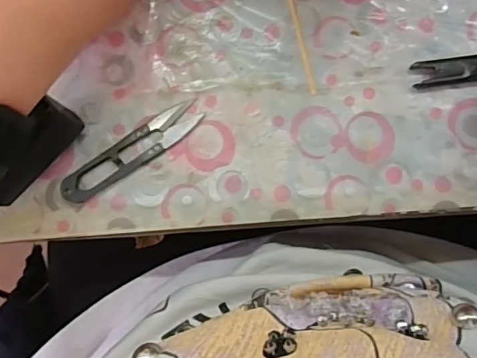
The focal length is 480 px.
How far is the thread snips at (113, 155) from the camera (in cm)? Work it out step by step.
Endpoints: (67, 201), (199, 113)
True size: about 10.5 cm
Apparent size = sqrt((199 - 67)^2 + (201 - 113)^2) = 159 px
Distance from the camera = focal length * true size / apparent size = 480 * 10.5 / 159 = 31.7 cm
